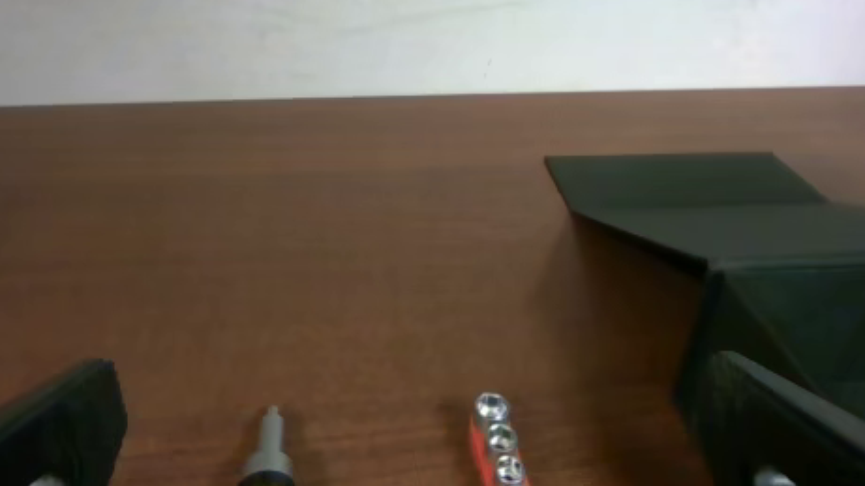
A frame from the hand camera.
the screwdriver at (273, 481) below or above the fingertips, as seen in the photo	Below.
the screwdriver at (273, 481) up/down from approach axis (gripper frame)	Down 0.14 metres.
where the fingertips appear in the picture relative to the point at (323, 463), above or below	Above.
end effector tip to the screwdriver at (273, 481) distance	0.18 metres.
